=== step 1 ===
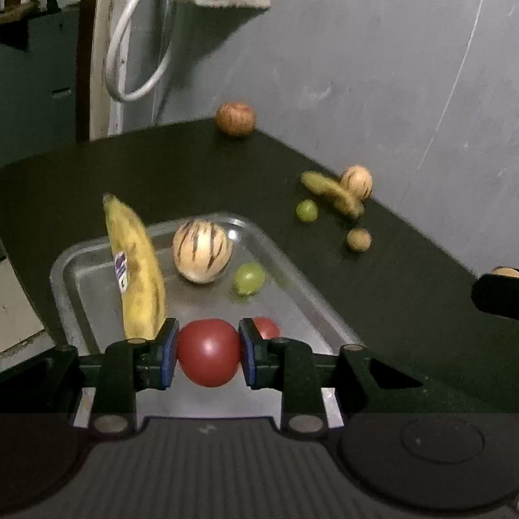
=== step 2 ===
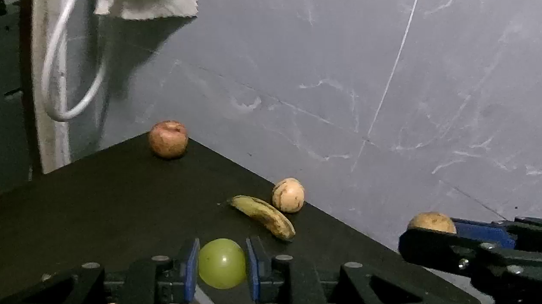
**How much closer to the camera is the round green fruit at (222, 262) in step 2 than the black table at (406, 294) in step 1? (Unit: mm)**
190 millimetres

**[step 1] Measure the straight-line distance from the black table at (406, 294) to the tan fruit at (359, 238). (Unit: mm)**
88 millimetres

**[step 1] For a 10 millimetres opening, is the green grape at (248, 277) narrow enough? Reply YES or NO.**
NO

